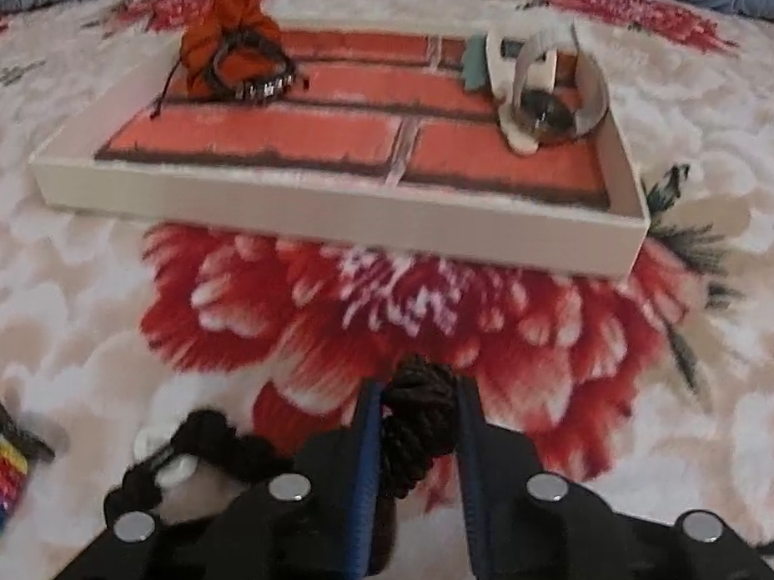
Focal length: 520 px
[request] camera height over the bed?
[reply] Around 16.5cm.
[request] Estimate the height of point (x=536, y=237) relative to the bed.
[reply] Around 2.0cm.
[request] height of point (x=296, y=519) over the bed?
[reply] Around 8.7cm.
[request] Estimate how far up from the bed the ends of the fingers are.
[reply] Around 4.8cm.
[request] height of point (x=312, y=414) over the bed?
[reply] Around 0.0cm.
